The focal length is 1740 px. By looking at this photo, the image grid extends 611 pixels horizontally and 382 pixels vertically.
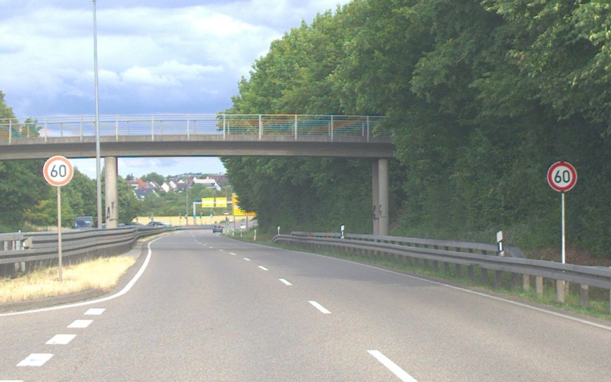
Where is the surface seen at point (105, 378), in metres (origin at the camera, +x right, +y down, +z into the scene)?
(-1.83, 1.71, 15.90)

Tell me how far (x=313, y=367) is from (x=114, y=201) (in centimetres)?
5838

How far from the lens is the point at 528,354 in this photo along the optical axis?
1923 cm

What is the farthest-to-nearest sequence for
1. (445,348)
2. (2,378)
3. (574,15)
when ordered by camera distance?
(574,15) → (445,348) → (2,378)

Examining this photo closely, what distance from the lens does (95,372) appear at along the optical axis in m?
16.6

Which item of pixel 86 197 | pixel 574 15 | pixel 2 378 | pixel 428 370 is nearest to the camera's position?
pixel 2 378

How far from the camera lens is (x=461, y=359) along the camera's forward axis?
18.5m

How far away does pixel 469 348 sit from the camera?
66.2ft

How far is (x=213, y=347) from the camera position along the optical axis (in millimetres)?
19746

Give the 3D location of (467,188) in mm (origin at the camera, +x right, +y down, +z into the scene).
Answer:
(6736, -88, 72970)

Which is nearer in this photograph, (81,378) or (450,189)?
(81,378)

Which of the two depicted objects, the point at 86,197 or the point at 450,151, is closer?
the point at 86,197

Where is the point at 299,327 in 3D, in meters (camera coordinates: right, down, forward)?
(-0.09, 1.82, 23.37)

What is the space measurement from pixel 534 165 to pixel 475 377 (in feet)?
119

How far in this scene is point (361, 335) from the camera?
72.3 feet

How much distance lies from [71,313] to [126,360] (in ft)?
26.3

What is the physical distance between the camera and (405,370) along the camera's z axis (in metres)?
17.1

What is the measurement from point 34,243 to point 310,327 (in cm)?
2683

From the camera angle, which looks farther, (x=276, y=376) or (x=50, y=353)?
(x=50, y=353)

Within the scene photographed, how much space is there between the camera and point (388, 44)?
66227mm

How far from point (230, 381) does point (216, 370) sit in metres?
1.19

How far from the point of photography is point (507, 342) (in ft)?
69.2

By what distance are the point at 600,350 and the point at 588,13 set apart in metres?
8.11
